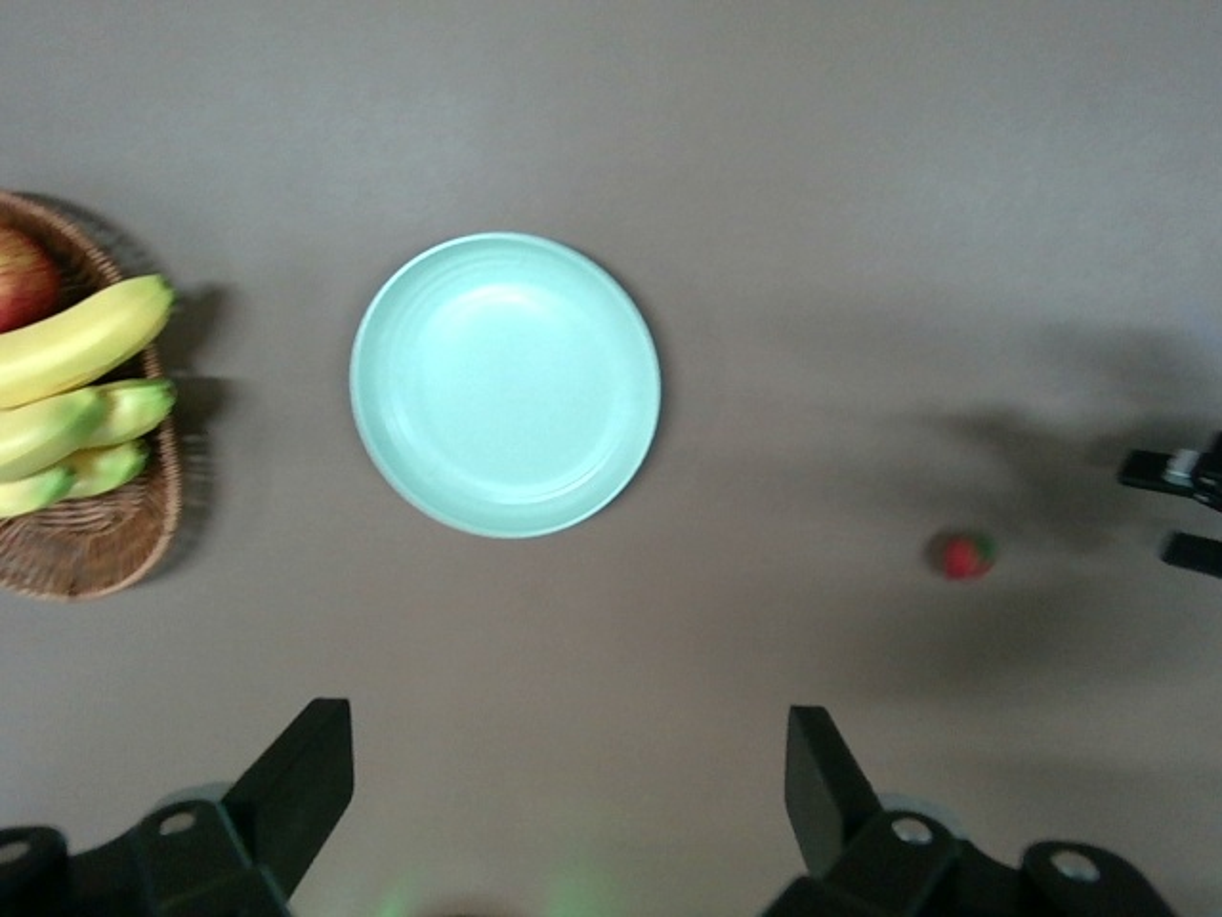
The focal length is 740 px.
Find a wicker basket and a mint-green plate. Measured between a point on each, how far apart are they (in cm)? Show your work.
Wicker basket: at (83, 549), depth ≈ 53.7 cm
Mint-green plate: at (506, 381), depth ≈ 49.4 cm
Offset across the image ≈ 33.8 cm
Depth offset = 53.7 - 49.4 = 4.3 cm
Distance = √(offset across the image² + depth offset²) = √(33.8² + 4.3²) = 34.1 cm
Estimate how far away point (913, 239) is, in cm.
46.0
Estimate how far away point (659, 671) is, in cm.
56.0
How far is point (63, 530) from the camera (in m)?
0.54
